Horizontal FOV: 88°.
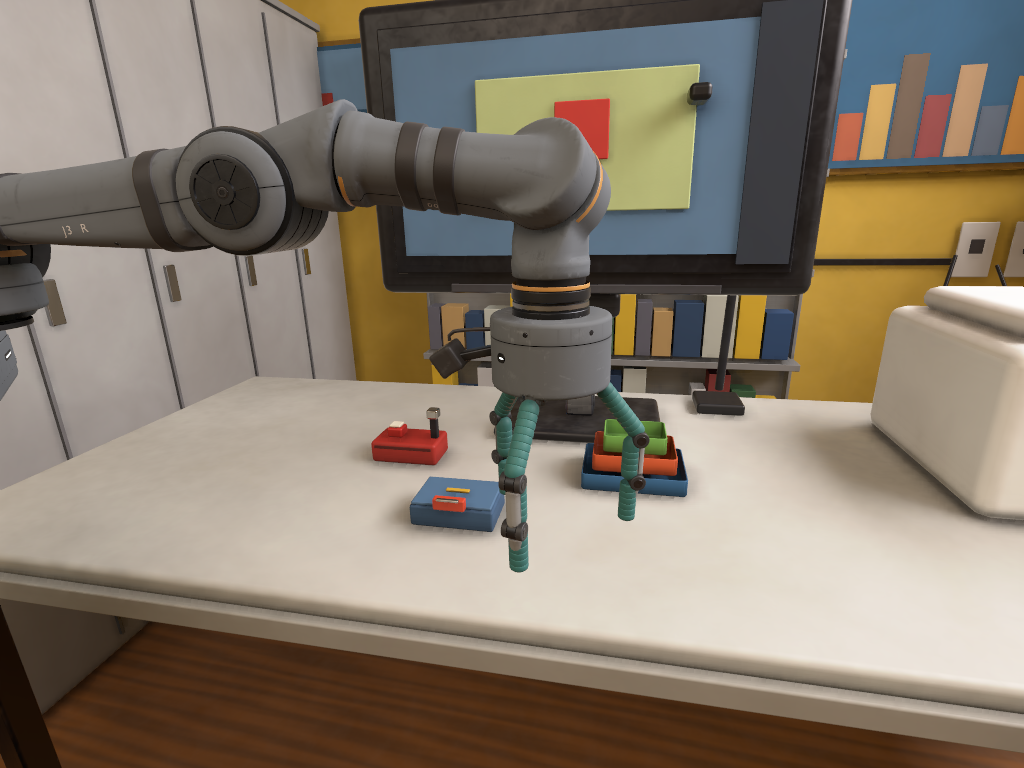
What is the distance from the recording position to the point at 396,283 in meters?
1.281

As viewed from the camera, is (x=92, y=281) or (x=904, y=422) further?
(x=92, y=281)

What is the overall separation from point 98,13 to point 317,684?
1.987 m

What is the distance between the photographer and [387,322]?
2974 millimetres

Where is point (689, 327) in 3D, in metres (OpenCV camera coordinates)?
(0.778, -0.248, 2.347)

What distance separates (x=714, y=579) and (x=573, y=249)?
60.3 cm

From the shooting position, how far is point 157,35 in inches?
66.63

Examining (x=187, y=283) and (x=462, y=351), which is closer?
(x=462, y=351)

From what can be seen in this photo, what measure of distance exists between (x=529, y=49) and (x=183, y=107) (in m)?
1.385

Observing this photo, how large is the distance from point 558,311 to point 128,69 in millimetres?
1896

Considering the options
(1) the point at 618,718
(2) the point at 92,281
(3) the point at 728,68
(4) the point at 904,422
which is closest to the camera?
(3) the point at 728,68

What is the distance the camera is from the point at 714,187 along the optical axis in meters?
1.071

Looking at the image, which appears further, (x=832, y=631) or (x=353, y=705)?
(x=353, y=705)

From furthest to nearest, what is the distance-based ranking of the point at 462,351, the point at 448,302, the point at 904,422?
the point at 448,302
the point at 904,422
the point at 462,351

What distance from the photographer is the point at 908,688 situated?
625mm

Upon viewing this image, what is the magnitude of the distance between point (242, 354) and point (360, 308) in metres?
0.930

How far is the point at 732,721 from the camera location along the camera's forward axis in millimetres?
1380

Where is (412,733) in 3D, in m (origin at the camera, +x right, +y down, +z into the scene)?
(-0.254, 0.892, 1.367)

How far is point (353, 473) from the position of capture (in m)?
1.137

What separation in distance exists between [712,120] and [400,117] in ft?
2.104

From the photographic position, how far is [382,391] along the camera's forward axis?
1663mm

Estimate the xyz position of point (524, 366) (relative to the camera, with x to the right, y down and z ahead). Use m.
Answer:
(0.010, -0.013, 0.408)

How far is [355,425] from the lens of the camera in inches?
55.04
